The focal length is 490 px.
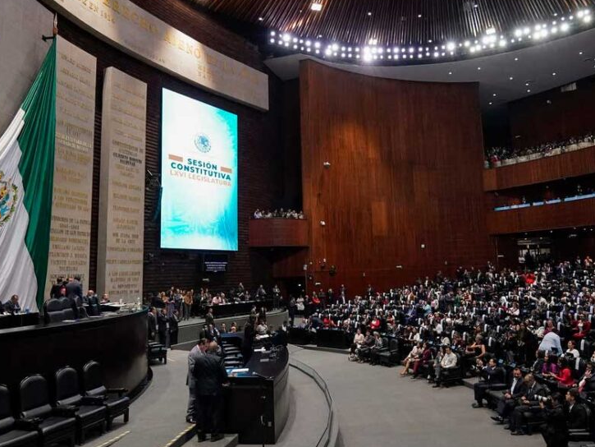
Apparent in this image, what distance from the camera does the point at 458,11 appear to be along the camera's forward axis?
20.0 metres

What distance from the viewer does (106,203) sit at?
46.0 ft

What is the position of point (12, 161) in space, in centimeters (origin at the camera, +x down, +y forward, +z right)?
(-127, 1050, -583)

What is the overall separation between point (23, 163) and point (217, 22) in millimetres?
10850

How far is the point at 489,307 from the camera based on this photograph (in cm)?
1401

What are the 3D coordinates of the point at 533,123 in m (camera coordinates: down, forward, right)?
(-5.47, 26.16, 12.96)

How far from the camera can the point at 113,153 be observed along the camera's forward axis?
14.3 m

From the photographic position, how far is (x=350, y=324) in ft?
50.4

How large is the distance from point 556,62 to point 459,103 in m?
4.75

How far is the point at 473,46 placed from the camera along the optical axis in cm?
2103

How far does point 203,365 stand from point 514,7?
1998cm

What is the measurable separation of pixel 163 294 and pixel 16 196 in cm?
573

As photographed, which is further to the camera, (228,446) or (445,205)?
(445,205)

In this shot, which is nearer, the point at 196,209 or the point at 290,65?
the point at 196,209

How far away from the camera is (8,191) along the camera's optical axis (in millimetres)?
10261

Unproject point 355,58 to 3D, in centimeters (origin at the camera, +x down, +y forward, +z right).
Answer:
(-736, 2188, 263)

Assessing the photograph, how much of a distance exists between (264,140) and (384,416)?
596 inches

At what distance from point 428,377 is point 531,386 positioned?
3.46m

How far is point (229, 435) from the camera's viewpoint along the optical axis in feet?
19.6

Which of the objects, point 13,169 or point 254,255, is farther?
point 254,255

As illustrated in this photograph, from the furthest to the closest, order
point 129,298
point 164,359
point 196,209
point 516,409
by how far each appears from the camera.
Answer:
point 196,209
point 129,298
point 164,359
point 516,409

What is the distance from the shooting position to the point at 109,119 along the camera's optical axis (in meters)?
14.4

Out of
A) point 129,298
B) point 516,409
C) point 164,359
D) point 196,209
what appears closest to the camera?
point 516,409
